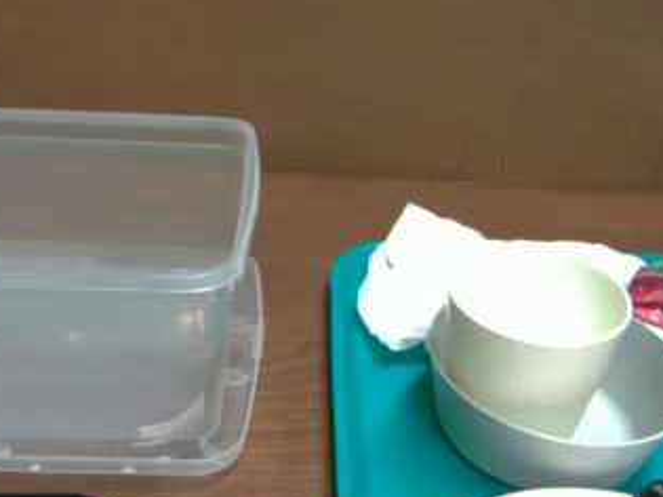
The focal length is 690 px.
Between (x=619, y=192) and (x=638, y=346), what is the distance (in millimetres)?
324

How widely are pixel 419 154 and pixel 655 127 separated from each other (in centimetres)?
20.7

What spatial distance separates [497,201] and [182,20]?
11.96 inches

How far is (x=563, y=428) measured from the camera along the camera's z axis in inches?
11.93

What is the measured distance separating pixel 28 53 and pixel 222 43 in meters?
0.166

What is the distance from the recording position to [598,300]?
297 millimetres

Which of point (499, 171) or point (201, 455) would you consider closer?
point (201, 455)

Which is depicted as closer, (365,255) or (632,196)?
(365,255)

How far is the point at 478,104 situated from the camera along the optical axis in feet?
1.955

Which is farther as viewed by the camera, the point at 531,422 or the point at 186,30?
the point at 186,30

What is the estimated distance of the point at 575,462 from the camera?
279 millimetres

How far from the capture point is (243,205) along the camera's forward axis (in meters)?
0.315

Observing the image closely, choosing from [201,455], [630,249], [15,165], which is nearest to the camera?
[201,455]

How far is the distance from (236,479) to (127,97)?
39.1 centimetres

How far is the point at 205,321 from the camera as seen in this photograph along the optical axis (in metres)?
0.275

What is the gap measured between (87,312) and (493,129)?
436 millimetres

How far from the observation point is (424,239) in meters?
0.463

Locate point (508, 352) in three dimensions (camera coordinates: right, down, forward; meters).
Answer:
(0.069, 0.041, 0.271)

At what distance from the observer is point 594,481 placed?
0.288m

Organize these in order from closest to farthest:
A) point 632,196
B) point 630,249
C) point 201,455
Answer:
1. point 201,455
2. point 630,249
3. point 632,196

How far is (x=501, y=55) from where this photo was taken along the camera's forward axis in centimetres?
57.4

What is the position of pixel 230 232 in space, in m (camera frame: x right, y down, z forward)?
(-0.067, -0.010, 0.449)

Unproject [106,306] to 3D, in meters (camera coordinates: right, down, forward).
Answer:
(-0.088, 0.023, 0.263)
